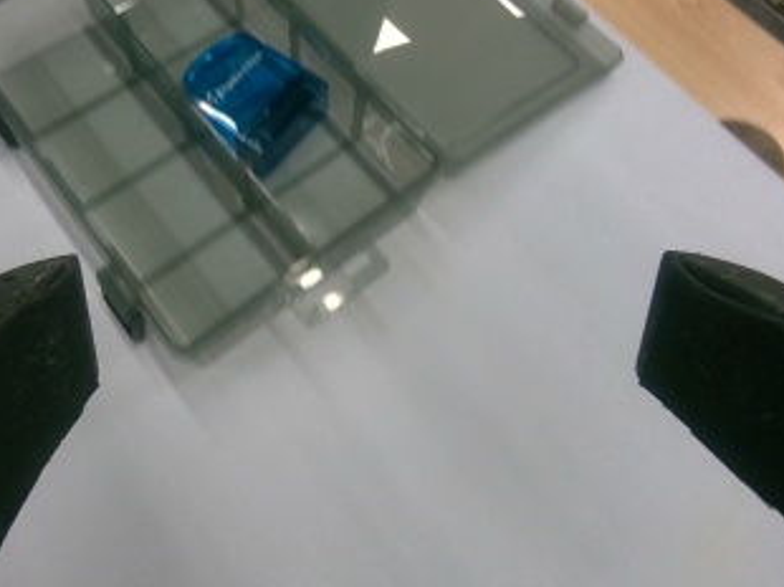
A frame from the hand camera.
Prompt: Range to the small blue translucent case located at (261,99)? Give it in inches.
Response: 9.8 inches.

Prompt: Does the small blue translucent case located at (261,99) fit in 5 inches of space side to side?
Response: Yes.

